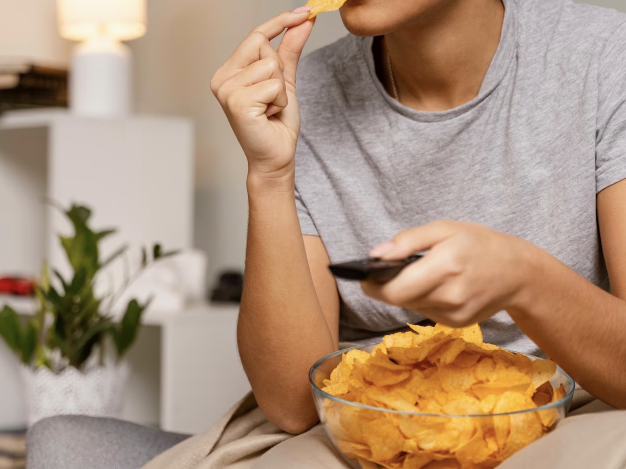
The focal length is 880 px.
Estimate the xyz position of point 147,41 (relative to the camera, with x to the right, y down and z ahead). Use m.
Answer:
(-0.52, -0.60, 2.73)

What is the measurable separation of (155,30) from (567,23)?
6.01ft

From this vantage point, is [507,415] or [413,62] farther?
[413,62]

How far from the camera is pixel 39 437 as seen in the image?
109 centimetres

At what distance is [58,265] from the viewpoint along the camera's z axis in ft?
7.05

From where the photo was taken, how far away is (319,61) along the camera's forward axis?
125cm

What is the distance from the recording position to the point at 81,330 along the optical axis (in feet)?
5.96

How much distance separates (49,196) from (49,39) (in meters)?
0.57

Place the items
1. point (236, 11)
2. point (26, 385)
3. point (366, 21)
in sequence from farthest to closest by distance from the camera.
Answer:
point (236, 11) > point (26, 385) > point (366, 21)

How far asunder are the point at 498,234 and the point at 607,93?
424mm

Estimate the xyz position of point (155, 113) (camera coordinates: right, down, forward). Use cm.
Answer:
(-48, -37, 269)

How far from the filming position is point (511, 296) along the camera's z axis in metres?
0.69

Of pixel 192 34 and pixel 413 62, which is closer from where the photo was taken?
pixel 413 62

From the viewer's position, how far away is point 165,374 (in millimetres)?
2001

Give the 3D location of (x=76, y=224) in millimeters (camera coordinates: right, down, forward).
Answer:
(-470, -21, 1743)

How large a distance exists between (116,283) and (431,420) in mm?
1652

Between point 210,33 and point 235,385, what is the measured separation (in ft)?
3.40

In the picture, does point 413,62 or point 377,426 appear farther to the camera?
point 413,62

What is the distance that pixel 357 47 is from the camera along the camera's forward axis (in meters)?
1.22

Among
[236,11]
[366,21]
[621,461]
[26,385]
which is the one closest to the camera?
[621,461]

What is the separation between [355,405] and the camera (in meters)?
0.70

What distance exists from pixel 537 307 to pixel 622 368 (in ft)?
0.50

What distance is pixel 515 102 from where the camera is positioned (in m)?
1.08
